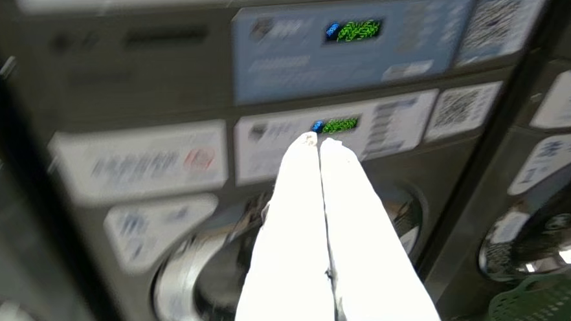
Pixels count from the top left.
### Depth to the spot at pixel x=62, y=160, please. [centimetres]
48.9 cm

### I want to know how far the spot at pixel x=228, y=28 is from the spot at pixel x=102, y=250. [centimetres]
38.6 cm

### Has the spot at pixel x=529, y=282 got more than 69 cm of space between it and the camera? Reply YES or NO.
YES

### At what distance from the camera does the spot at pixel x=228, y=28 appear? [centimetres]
42.5 cm

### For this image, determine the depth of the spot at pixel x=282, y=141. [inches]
21.8 in

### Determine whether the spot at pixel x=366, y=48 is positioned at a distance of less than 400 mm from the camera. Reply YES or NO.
NO

